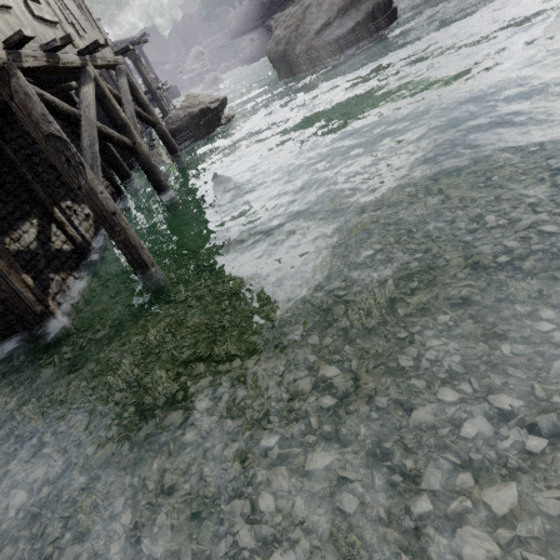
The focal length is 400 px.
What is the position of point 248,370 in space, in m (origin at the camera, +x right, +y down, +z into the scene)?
(-0.43, 1.15, 5.04)

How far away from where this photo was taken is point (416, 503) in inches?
123

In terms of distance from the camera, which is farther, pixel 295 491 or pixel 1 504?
pixel 1 504

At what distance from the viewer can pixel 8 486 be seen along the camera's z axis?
4720 millimetres

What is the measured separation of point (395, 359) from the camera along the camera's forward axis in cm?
438

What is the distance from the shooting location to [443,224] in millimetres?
6102

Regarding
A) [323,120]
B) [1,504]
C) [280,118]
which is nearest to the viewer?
[1,504]

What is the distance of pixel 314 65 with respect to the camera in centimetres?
2153

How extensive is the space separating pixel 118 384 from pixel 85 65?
26.8ft

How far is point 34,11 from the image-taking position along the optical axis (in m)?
7.84

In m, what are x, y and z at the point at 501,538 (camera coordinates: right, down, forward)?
(1.45, 1.71, 2.81)

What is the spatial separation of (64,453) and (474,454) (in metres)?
4.69

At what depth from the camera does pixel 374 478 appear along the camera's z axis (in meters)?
3.38

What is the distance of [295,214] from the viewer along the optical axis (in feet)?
27.8

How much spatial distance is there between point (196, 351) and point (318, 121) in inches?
411

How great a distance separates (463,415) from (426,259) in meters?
2.46

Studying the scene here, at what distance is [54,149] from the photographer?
6.33m

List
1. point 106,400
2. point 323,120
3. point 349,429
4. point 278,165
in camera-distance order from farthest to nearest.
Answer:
point 323,120 → point 278,165 → point 106,400 → point 349,429

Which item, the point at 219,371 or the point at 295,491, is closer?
the point at 295,491

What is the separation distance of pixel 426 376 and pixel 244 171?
32.4ft

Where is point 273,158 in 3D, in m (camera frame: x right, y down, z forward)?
(-0.28, -3.78, 12.50)

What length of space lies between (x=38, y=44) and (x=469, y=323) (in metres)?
8.76

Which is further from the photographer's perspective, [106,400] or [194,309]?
[194,309]
